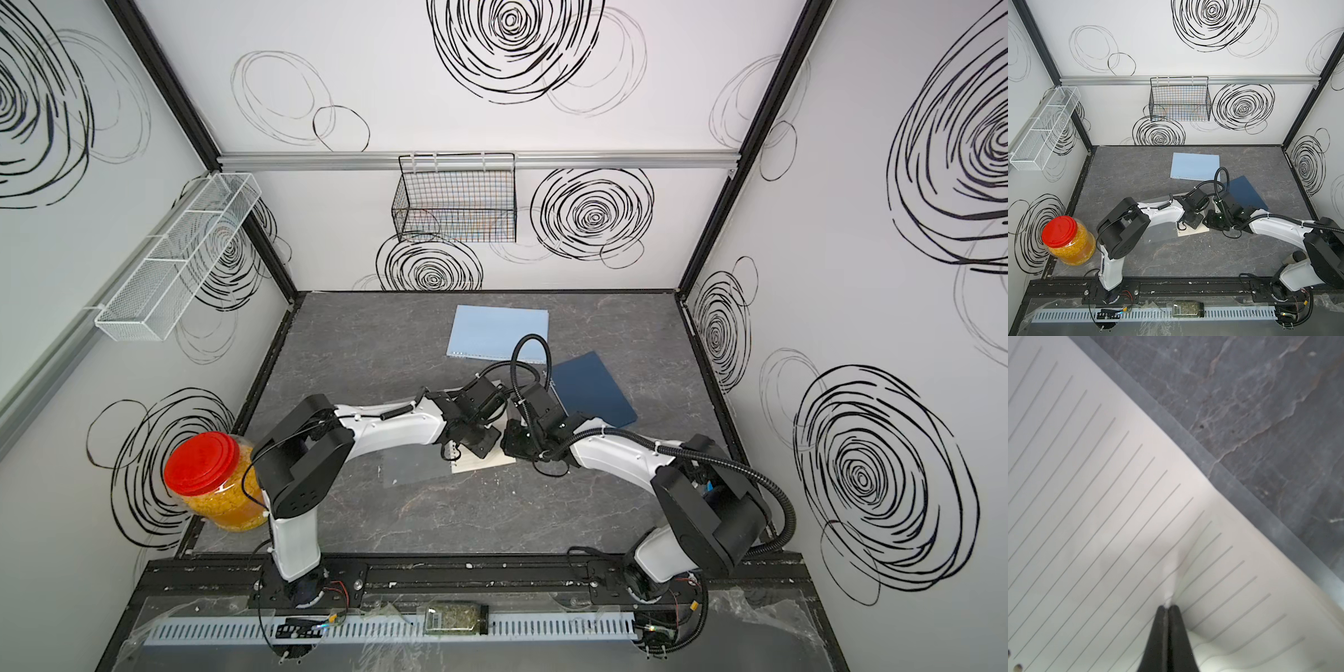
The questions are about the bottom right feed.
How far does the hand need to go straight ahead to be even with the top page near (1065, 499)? Roughly 2.3 cm.
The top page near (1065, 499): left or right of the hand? Left.
